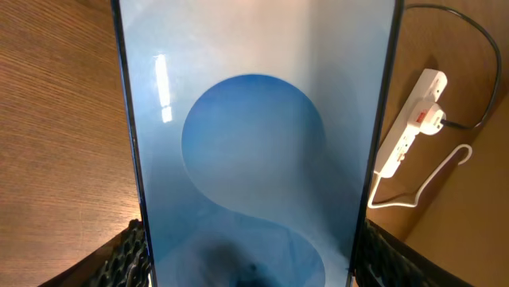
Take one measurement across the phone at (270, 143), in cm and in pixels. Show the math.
Real size ≈ 7.4 cm
Edge pixels: (131, 143), (377, 143)
Size in pixels = 377 − 131 = 246 px
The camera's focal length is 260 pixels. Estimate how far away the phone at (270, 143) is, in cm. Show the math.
Depth = focal length × real size / size in pixels = 260 × 7.4 / 246 = 7.8 cm
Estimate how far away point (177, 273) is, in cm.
9.0
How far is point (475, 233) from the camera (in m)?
0.682
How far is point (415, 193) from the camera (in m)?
0.670
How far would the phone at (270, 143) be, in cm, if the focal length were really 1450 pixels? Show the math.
Depth = focal length × real size / size in pixels = 1450 × 7.4 / 246 = 43.6 cm
